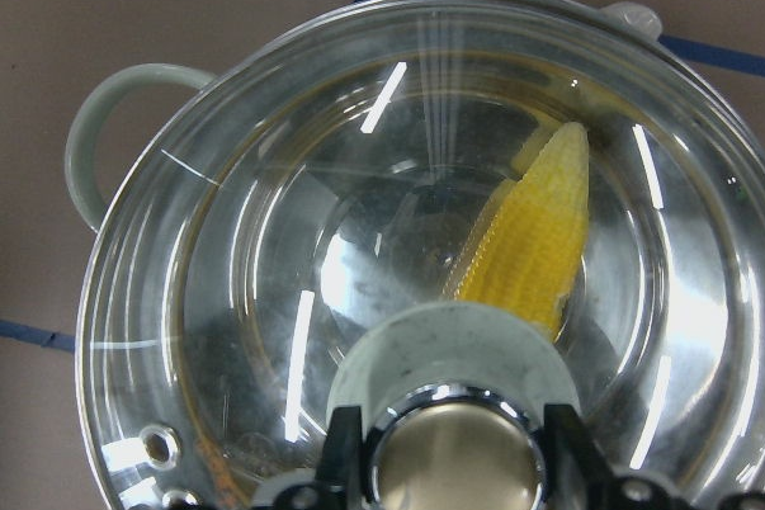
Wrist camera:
After a 30 millimetres push forward along its pointing axis, is the end effector still shy of the corn seen at (516, 265)?
Answer: yes
Test item: indicate whether the corn seen at (516, 265) is located left or right of the gripper.
Answer: Right!
What's the approach distance from the fingertips to the lid seen at (302, 206)?
Answer: 87 millimetres ahead.
